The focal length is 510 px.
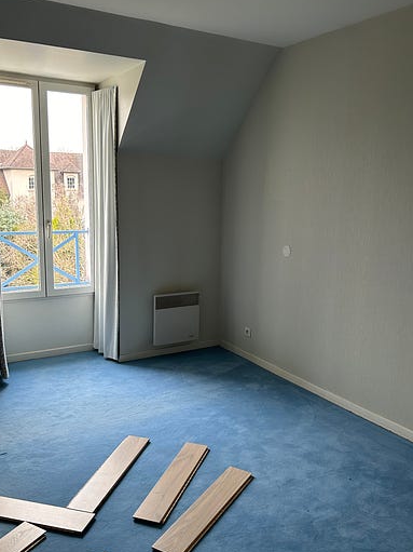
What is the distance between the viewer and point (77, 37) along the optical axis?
332 cm

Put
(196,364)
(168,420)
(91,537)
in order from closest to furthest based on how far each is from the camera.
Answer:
(91,537) → (168,420) → (196,364)

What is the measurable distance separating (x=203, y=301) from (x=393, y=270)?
83.9 inches

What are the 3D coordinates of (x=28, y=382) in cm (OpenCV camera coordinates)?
(-142, 85, 404)

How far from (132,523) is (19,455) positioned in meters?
0.93

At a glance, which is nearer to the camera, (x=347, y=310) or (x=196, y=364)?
(x=347, y=310)

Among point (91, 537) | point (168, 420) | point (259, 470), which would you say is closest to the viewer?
point (91, 537)

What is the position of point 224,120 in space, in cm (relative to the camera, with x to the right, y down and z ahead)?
(16, -137, 445)

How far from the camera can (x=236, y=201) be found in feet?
15.4

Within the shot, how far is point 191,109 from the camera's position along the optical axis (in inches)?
166

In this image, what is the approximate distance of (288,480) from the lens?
2775 millimetres

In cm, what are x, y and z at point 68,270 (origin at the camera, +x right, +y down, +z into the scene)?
(-131, -5, 478)

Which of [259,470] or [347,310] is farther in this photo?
[347,310]

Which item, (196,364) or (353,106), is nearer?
(353,106)

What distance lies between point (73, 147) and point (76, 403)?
2298 mm

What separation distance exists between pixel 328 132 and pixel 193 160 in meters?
1.43

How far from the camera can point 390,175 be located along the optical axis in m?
3.23

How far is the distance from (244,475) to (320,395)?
1311 millimetres

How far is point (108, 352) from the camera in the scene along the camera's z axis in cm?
461

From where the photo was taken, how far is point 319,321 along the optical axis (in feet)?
12.7

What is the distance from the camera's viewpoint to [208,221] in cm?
488

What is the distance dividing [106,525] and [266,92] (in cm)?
343

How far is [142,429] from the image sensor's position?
10.9ft
